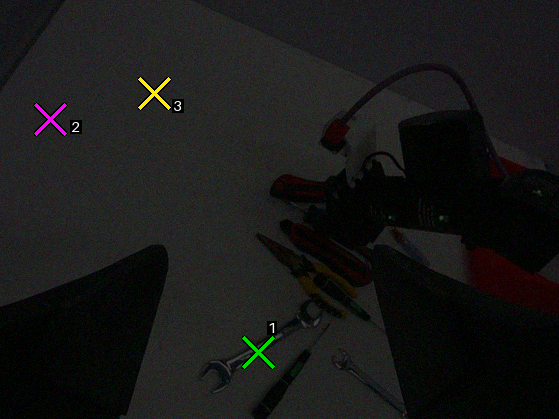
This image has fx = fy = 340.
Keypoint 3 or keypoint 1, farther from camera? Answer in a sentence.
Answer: It would be keypoint 3.
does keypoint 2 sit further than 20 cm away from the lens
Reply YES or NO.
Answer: YES
